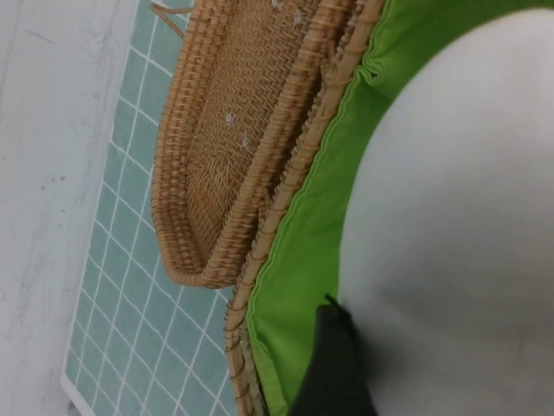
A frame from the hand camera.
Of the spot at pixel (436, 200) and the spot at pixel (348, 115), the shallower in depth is the spot at pixel (436, 200).
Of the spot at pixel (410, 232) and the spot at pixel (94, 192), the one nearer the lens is the spot at pixel (410, 232).
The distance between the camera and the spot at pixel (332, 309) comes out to 0.11 metres.
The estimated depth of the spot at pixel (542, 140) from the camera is 0.07 metres.
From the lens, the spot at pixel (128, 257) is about 0.55 metres away.
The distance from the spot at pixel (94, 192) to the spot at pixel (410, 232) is 0.53 metres.
